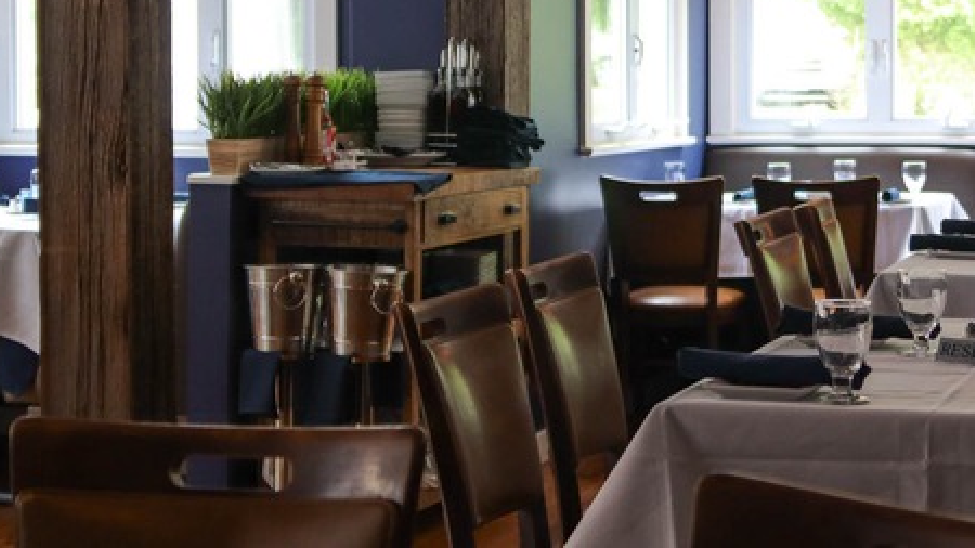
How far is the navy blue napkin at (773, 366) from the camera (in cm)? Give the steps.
Edges: (675, 363), (868, 375)
True size ≈ 29.3 cm
Apparent size = √((868 - 675)² + (375 - 363)²) = 193 px
Focal length ≈ 1950 px
Distance = focal length × true size / apparent size = 1950 × 29.3 / 193 = 296.0 cm
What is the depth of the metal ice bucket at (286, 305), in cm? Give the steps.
Edges: (282, 264), (283, 357)
True size ≈ 23.6 cm
Apparent size = √((283 - 282)² + (357 - 264)²) = 93 px
Distance = focal length × true size / apparent size = 1950 × 23.6 / 93 = 494.8 cm
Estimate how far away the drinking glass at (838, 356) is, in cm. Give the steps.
Edges: (842, 298), (842, 403)
True size ≈ 15.6 cm
Apparent size = 403 - 298 = 105 px
Distance = focal length × true size / apparent size = 1950 × 15.6 / 105 = 289.7 cm
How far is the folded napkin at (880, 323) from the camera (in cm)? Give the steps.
Edges: (779, 320), (940, 327)
True size ≈ 29.2 cm
Apparent size = √((940 - 779)² + (327 - 320)²) = 161 px
Distance = focal length × true size / apparent size = 1950 × 29.2 / 161 = 353.7 cm
